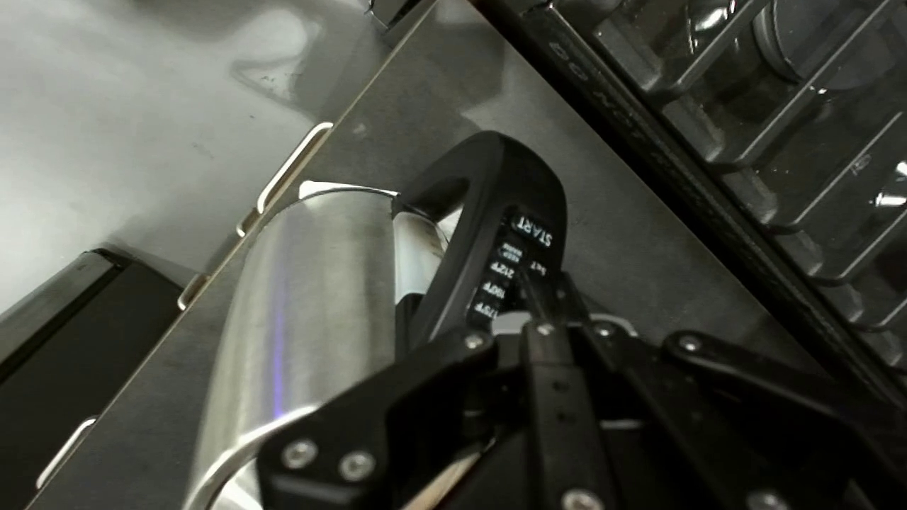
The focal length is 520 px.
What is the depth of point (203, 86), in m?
1.117
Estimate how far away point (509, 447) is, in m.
0.091
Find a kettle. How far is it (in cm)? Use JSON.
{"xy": [379, 268], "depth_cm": 24.0}
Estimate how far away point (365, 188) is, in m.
0.353
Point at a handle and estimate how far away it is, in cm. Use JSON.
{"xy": [489, 176], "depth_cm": 19.8}
